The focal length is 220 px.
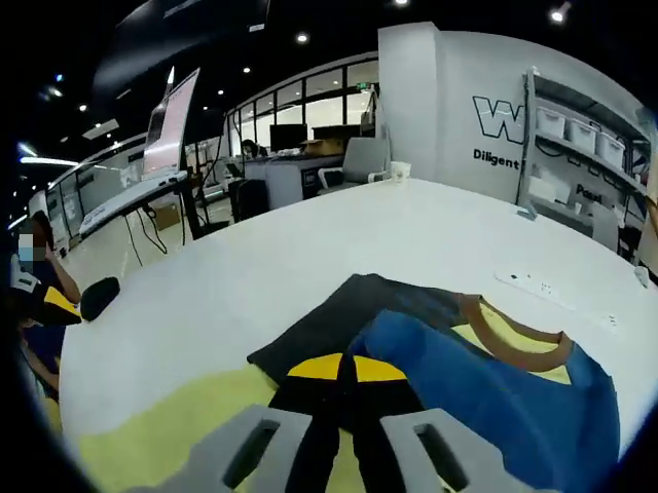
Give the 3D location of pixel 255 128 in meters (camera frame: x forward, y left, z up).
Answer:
(4.628, 2.191, 3.304)

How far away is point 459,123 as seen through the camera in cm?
181.7

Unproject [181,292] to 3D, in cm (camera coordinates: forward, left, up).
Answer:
(22.3, 20.4, -4.7)

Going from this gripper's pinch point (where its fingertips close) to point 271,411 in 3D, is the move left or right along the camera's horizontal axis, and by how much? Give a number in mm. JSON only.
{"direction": "left", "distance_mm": 33}

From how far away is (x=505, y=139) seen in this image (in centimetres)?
155.3

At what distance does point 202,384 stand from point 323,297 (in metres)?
0.147

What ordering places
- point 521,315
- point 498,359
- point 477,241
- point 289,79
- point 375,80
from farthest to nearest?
point 289,79, point 375,80, point 477,241, point 521,315, point 498,359

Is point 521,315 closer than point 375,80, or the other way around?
point 521,315

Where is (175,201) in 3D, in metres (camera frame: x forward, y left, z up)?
(2.744, 2.714, 0.896)

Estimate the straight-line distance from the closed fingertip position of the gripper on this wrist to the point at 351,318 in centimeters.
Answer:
5.8

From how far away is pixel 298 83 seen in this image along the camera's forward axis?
3.337 metres

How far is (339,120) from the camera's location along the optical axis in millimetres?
3196

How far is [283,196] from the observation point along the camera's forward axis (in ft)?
6.958

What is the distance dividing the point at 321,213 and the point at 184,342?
364mm

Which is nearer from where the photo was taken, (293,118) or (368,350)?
(368,350)

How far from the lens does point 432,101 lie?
170.3 centimetres

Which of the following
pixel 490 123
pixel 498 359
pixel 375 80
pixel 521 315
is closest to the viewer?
pixel 498 359

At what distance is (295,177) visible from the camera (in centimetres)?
191.5

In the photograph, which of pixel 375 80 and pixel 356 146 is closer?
pixel 356 146

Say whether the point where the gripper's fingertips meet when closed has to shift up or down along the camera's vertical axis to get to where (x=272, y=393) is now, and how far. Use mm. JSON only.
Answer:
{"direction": "down", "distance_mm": 40}

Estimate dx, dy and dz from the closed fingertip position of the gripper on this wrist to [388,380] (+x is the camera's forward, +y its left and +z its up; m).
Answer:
(-0.049, -0.009, 0.003)

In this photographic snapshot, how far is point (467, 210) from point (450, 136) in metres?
2.100

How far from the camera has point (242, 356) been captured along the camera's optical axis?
15.4cm

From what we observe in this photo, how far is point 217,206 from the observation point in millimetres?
3361

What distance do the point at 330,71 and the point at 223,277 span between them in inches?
166.23

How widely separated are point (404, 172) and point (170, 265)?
2.308ft

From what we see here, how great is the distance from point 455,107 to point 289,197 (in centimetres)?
211.8
